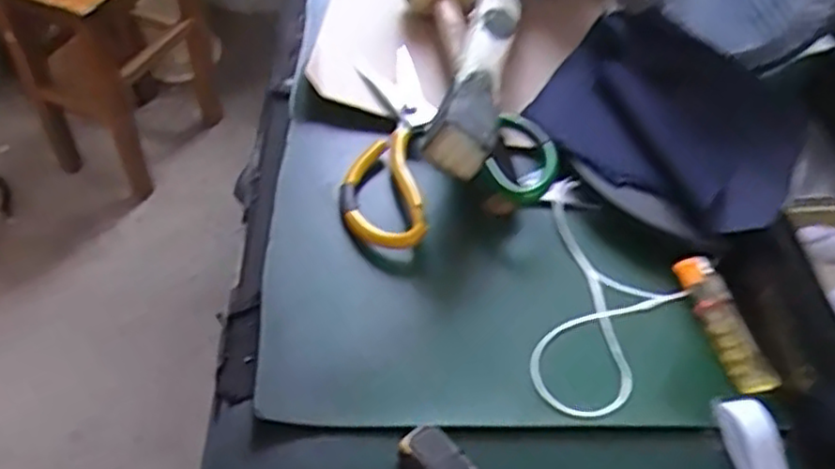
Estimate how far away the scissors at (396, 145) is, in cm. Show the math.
Edge pixels: (403, 45), (385, 249)
True span across the line of sight ≈ 14.1 cm
Span in the image = √((403 - 385)² + (249 - 45)²) = 205 px
Focal length ≈ 700 px
Distance from the camera = focal length × true span / span in the image = 700 × 14.1 / 205 = 48.1 cm
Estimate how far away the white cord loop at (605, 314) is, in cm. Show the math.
Edge pixels: (555, 202), (602, 417)
True span across the line of sight ≈ 13.1 cm
Span in the image = √((602 - 555)² + (417 - 202)²) = 220 px
Distance from the camera = focal length × true span / span in the image = 700 × 13.1 / 220 = 41.7 cm
